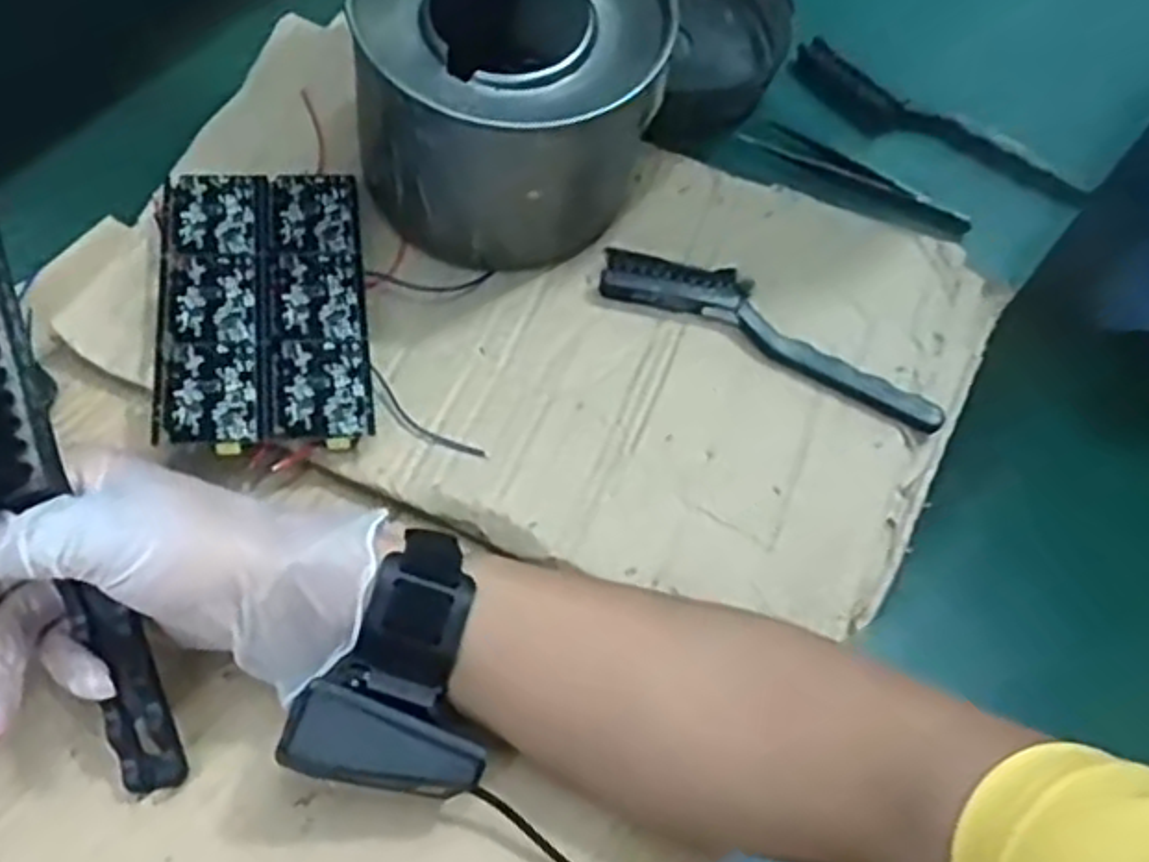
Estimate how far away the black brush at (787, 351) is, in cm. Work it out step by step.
Opposite edges: (603, 265), (943, 411)
Physical span across the line of sight ≈ 17.5 cm
Span in pixels = sqrt((943 - 603)^2 + (411 - 265)^2) = 370 px
Focal length ≈ 1060 px
Depth = focal length * physical span / span in pixels = 1060 * 17.5 / 370 = 50.1 cm
